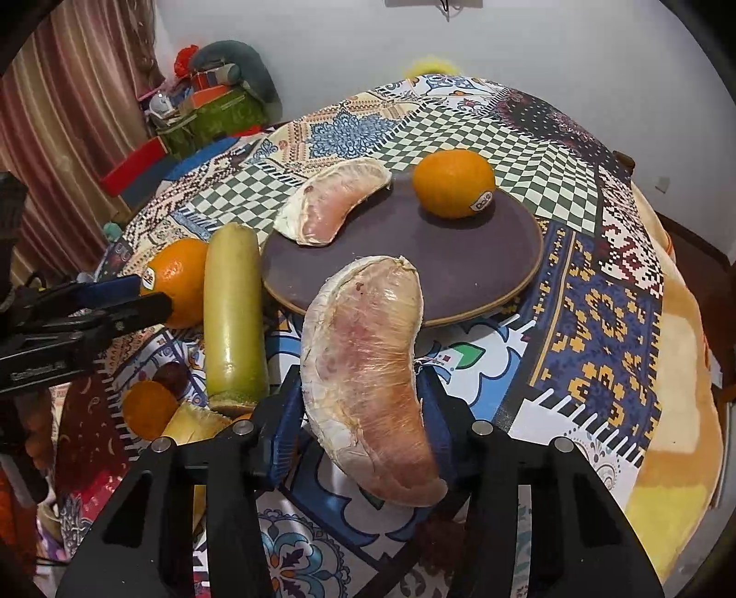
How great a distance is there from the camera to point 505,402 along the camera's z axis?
0.367ft

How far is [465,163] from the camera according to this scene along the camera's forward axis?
17.4cm

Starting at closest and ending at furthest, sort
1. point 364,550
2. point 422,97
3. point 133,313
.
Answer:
point 364,550 → point 133,313 → point 422,97

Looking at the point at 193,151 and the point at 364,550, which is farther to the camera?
the point at 193,151

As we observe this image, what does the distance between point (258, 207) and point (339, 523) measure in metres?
0.269

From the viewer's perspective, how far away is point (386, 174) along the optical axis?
0.240m

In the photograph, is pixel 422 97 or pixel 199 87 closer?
pixel 422 97

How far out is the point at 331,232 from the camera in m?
0.208

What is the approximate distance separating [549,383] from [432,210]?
14.1 cm

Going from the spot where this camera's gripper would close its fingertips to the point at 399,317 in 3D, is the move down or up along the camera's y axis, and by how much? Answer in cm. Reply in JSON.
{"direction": "up", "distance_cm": 3.2}

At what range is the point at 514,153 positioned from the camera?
26.7cm

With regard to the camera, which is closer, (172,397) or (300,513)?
(300,513)

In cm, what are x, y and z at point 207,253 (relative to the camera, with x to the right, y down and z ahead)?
(-9.4, -3.2, 15.7)

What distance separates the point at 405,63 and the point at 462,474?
4.659 ft

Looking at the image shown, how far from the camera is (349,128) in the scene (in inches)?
14.01

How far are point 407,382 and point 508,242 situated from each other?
116mm

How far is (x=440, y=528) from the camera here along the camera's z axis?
8.5cm

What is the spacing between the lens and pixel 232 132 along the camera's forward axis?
1199mm

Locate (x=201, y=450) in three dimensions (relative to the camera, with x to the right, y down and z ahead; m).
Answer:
(-0.046, 0.042, 0.066)

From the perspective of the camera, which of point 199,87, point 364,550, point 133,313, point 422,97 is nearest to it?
point 364,550

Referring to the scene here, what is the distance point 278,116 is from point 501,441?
1823mm

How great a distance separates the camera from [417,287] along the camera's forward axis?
10.8 cm

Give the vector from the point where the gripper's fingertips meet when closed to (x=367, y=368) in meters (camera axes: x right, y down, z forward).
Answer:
(0.002, -0.014, -0.029)

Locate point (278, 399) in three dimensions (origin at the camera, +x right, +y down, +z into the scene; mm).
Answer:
(-27, 32, 90)

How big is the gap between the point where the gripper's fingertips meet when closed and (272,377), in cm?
5.2

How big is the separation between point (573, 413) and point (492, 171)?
17.0 cm

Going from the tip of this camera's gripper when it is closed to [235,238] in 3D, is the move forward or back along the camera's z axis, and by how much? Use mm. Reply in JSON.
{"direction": "forward", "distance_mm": 24}
